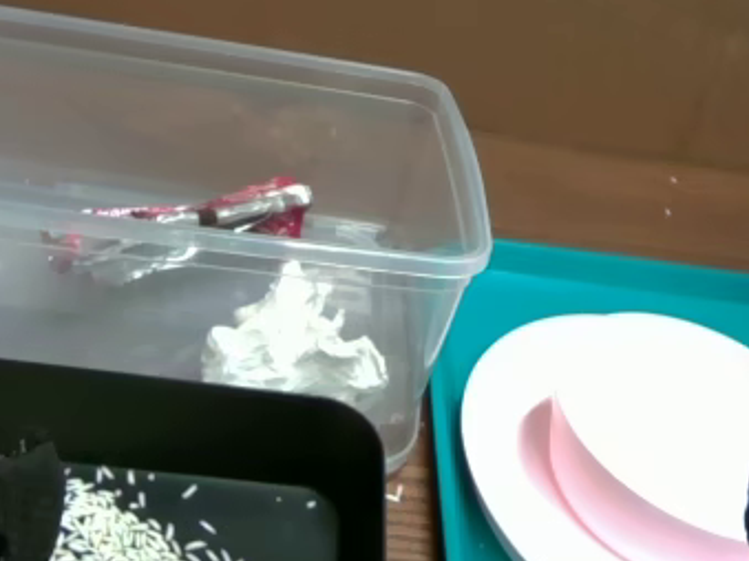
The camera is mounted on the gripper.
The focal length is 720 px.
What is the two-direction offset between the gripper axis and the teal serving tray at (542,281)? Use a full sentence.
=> In the gripper's frame, pointing the fingers straight at the teal serving tray at (542,281) calls for a shift of 3.2 inches right and 6.3 inches down.
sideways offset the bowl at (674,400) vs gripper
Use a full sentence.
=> In the left-right direction, the bowl at (674,400) is displaced from the claw by 4.9 inches right.
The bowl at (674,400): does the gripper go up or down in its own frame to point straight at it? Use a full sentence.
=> In the end effector's frame, pointing straight at the bowl at (674,400) requires the gripper to move down.
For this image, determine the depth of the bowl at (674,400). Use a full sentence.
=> The distance between the lens and the bowl at (674,400) is 13.1 inches.
